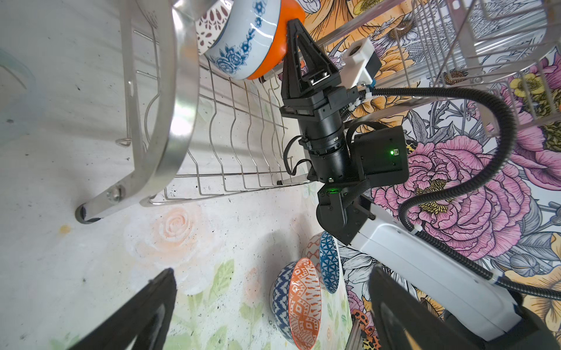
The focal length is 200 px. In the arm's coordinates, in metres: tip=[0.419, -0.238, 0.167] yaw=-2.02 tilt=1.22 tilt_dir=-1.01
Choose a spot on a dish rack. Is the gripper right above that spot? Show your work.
Dish rack: pixel (178, 91)
Where the gripper would land: (125, 278)
Offset right in the picture ≈ -0.062 m (as if seen from straight overhead; perspective puts the point's pixel right of the landing spot)
Offset up in the picture ≈ 0.062 m
Picture right, in the arm's axes = (cos(yaw), sin(yaw)) = (cos(-2.02), sin(-2.02)) = (-0.434, -0.901)
Picture up, in the arm's axes = (-sin(yaw), cos(yaw)) = (0.901, -0.434)
Move = offset right * picture right + offset up * picture up = -0.062 * (-0.434, -0.901) + 0.062 * (0.901, -0.434) = (0.083, 0.029) m
New position = tip + move = (0.419, -0.238) + (0.083, 0.029) = (0.502, -0.209) m
Distance to move = sqrt(0.083^2 + 0.029^2) = 0.088 m
Lined up (within 0.02 m)? 0.088 >= 0.02, so no
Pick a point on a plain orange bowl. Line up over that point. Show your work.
Plain orange bowl: pixel (273, 60)
Where the gripper would land: (125, 278)
Offset right in the picture ≈ 0.042 m
Offset up in the picture ≈ 0.212 m
Picture right, in the arm's axes = (cos(yaw), sin(yaw)) = (cos(-2.02), sin(-2.02)) = (-0.434, -0.901)
Picture up, in the arm's axes = (-sin(yaw), cos(yaw)) = (0.901, -0.434)
Move = offset right * picture right + offset up * picture up = 0.042 * (-0.434, -0.901) + 0.212 * (0.901, -0.434) = (0.173, -0.130) m
New position = tip + move = (0.419, -0.238) + (0.173, -0.130) = (0.592, -0.368) m
Distance to move = sqrt(0.173^2 + (-0.130)^2) = 0.216 m
Lined up to begin with (within 0.02 m)? 0.216 >= 0.02, so no
